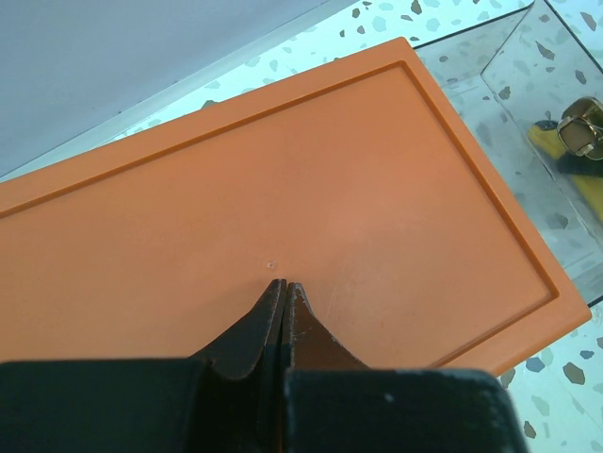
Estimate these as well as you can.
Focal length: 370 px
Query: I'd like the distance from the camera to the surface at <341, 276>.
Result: 0.155 m
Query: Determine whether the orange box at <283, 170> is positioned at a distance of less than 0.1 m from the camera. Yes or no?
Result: no
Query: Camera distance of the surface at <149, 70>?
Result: 0.337 m
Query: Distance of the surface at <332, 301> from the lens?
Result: 0.152 m
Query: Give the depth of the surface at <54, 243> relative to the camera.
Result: 0.146 m
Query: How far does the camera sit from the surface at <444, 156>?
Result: 0.176 m
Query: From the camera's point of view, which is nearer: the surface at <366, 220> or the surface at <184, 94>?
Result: the surface at <366, 220>
